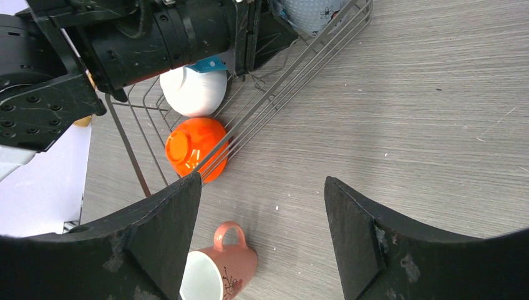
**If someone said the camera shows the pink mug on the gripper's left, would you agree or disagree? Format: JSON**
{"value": "agree"}

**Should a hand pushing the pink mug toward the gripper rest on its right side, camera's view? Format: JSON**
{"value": "no"}

